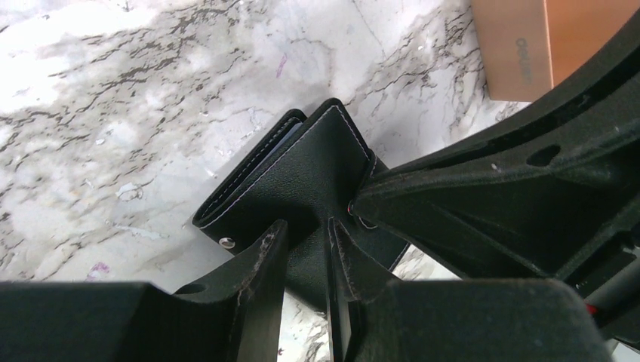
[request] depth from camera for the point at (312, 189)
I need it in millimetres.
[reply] 155 millimetres
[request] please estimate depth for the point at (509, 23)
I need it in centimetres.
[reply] 19.3 centimetres
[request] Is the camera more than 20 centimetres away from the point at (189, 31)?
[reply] no
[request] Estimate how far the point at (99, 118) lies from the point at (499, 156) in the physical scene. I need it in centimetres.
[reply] 14.0 centimetres
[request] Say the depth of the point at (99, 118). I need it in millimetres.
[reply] 115 millimetres
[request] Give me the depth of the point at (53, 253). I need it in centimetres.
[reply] 11.8 centimetres
